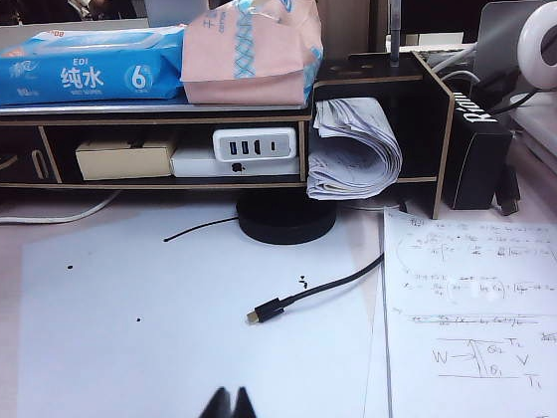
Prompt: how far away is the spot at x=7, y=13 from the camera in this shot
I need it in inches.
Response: That's 126.3 inches.

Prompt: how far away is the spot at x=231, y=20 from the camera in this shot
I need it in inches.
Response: That's 15.8 inches.

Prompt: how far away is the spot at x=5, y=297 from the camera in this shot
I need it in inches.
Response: That's 14.4 inches.

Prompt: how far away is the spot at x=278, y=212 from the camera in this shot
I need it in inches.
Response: That's 16.9 inches.

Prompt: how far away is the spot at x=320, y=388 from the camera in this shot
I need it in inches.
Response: That's 10.7 inches.

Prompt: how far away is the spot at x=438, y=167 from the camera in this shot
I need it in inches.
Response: That's 16.3 inches.

